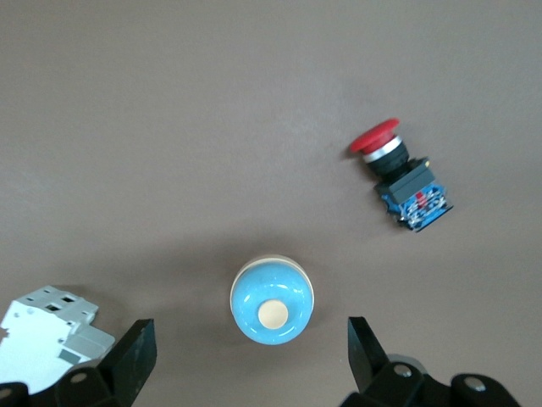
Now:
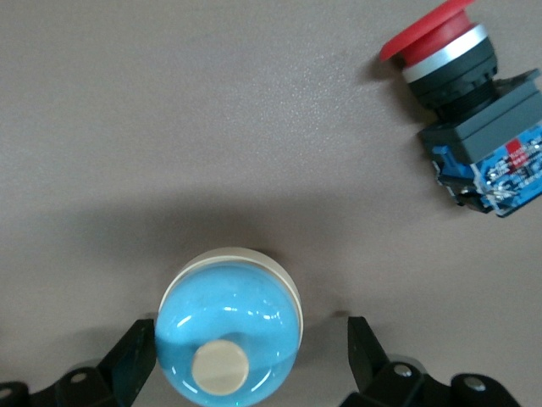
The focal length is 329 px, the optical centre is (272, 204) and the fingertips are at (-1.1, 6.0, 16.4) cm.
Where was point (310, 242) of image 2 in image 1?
[316, 250]
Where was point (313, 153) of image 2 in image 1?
[316, 199]
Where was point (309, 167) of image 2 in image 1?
[314, 207]
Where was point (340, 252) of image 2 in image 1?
[334, 256]
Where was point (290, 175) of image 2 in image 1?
[303, 211]
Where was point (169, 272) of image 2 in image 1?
[234, 271]
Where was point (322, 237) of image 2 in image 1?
[323, 247]
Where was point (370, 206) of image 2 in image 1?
[350, 228]
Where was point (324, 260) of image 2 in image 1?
[325, 261]
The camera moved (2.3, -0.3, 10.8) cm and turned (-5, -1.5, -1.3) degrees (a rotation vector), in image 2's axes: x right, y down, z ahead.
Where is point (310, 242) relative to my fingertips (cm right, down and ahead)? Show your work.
In image 1: (316, 250)
Lens distortion: small
Corrected for the turn = (316, 250) rotated by (5, 1.5, 1.3) degrees = (324, 222)
Disparity in y = 222 - 242 = -20 px
Pixels from centre = 222 - 204 = 18 px
Depth = (focal length * move down - pixels from centre * move ahead) / disparity = (329 * (-0.3) - 18 * 10.8) / (-20) = (-98.7 - 194.4) / (-20) = -293.1 / (-20) = 14.7 cm
Right of the camera = (x - centre x) * depth / focal length = (310 - 272) * 14.7 / 329 = 1.7 cm
Down from the camera = (y - centre y) * depth / focal length = (242 - 204) * 14.7 / 329 = 1.7 cm
Offset = (right, down, depth) - fingertips = (1.7, 1.7, 14.7) - (-1.1, 6.0, 16.4) = (2.8, -4.3, -1.7) cm
Would the fingertips close on that exact spot? no
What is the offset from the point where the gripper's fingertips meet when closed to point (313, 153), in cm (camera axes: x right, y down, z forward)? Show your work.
In image 1: (316, 199)
Lens distortion: small
Corrected for the turn = (316, 199) rotated by (5, 1.5, 1.3) degrees = (325, 171)
Disparity in y = 171 - 153 = 18 px
Pixels from centre = 171 - 204 = -33 px
Depth = (focal length * move down - pixels from centre * move ahead) / disparity = (329 * (-0.3) - (-33) * 10.8) / 18 = (-98.7 - (-356.4)) / 18 = 257.7 / 18 = 14.3 cm
Right of the camera = (x - centre x) * depth / focal length = (313 - 272) * 14.3 / 329 = 1.8 cm
Down from the camera = (y - centre y) * depth / focal length = (153 - 204) * 14.3 / 329 = -2.2 cm
Offset = (right, down, depth) - fingertips = (1.8, -2.2, 14.3) - (-1.1, 6.0, 16.4) = (2.9, -8.2, -2.1) cm
Would the fingertips close on that exact spot? no
